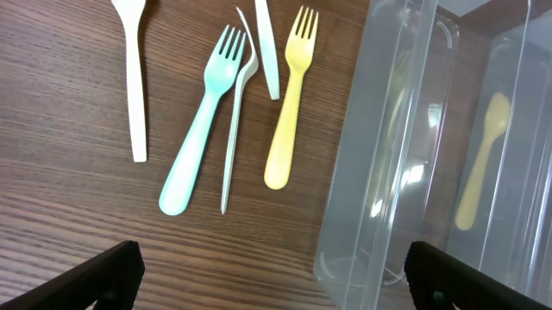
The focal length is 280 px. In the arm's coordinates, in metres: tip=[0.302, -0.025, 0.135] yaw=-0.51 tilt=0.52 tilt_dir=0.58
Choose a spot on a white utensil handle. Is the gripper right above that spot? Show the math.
White utensil handle: at (134, 89)
Spot straight below the gripper: (229, 195)
Gap right in the image ≈ -0.074 m
Gap up in the image ≈ 0.085 m
Image right, in the arm's axes = (cos(yaw), sin(yaw)) = (cos(-0.51), sin(-0.51)) = (0.873, -0.488)
Image up, in the arm's axes = (-sin(yaw), cos(yaw)) = (0.488, 0.873)
Move = gap right × image right + gap up × image up = -0.074 × (0.873, -0.488) + 0.085 × (0.488, 0.873) = (-0.023, 0.110) m
Goal = tip + move = (0.302, -0.025) + (-0.023, 0.110) = (0.279, 0.085) m
Distance to move = √((-0.023)² + 0.110²) = 0.112 m
Lined up (within 0.02 m)? 0.112 ≥ 0.02, so no
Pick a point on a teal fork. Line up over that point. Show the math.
Teal fork: at (222, 65)
Spot straight below the gripper: (229, 195)
Gap right in the image ≈ -0.007 m
Gap up in the image ≈ 0.108 m
Image right, in the arm's axes = (cos(yaw), sin(yaw)) = (cos(-0.51), sin(-0.51)) = (0.873, -0.488)
Image up, in the arm's axes = (-sin(yaw), cos(yaw)) = (0.488, 0.873)
Move = gap right × image right + gap up × image up = -0.007 × (0.873, -0.488) + 0.108 × (0.488, 0.873) = (0.047, 0.098) m
Goal = tip + move = (0.302, -0.025) + (0.047, 0.098) = (0.349, 0.073) m
Distance to move = √(0.047² + 0.098²) = 0.109 m
Lined up to begin with (within 0.02 m)? 0.109 ≥ 0.02, so no
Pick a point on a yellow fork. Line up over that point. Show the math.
Yellow fork: at (299, 48)
Spot straight below the gripper: (229, 195)
Gap right in the image ≈ 0.060 m
Gap up in the image ≈ 0.130 m
Image right, in the arm's axes = (cos(yaw), sin(yaw)) = (cos(-0.51), sin(-0.51)) = (0.873, -0.488)
Image up, in the arm's axes = (-sin(yaw), cos(yaw)) = (0.488, 0.873)
Move = gap right × image right + gap up × image up = 0.060 × (0.873, -0.488) + 0.130 × (0.488, 0.873) = (0.116, 0.084) m
Goal = tip + move = (0.302, -0.025) + (0.116, 0.084) = (0.418, 0.059) m
Distance to move = √(0.116² + 0.084²) = 0.143 m
Lined up to begin with (within 0.02 m)? 0.143 ≥ 0.02, so no
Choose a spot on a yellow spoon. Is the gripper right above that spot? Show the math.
Yellow spoon: at (497, 116)
Spot straight below the gripper: (229, 195)
Gap right in the image ≈ 0.303 m
Gap up in the image ≈ 0.081 m
Image right, in the arm's axes = (cos(yaw), sin(yaw)) = (cos(-0.51), sin(-0.51)) = (0.873, -0.488)
Image up, in the arm's axes = (-sin(yaw), cos(yaw)) = (0.488, 0.873)
Move = gap right × image right + gap up × image up = 0.303 × (0.873, -0.488) + 0.081 × (0.488, 0.873) = (0.304, -0.077) m
Goal = tip + move = (0.302, -0.025) + (0.304, -0.077) = (0.606, -0.102) m
Distance to move = √(0.304² + (-0.077)²) = 0.314 m
Lined up (within 0.02 m)? 0.314 ≥ 0.02, so no
